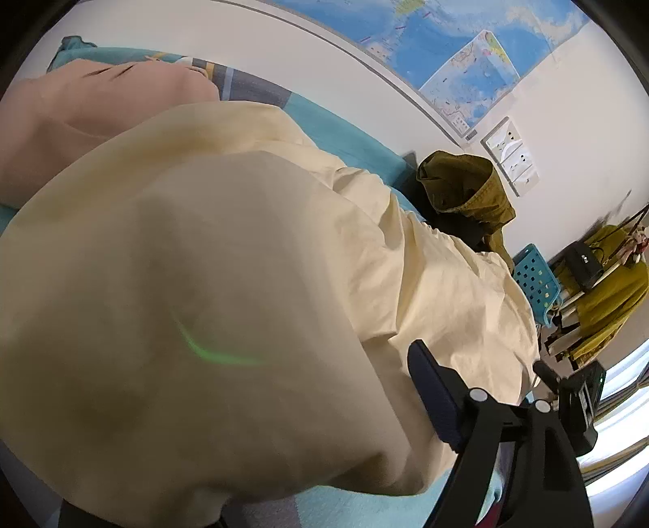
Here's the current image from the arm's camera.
Input: Estimate how far from the lens the spot at column 528, row 282 is. I need it in millimetres.
Output: roughly 687 mm
Input: What is the distance between the camera and the blue perforated basket at column 535, row 279, in millimetres?
Output: roughly 664 mm
Input: Along the viewing direction, how far away is the spot at column 426, row 168, in millimetres?
Output: roughly 376 mm
Input: i need the depth for the olive green garment at column 466, row 190
I need it in millimetres.
Output: roughly 346 mm
Input: Looking at this photo, what's the depth of the spot at column 434, row 180, in millimetres?
Output: roughly 366 mm
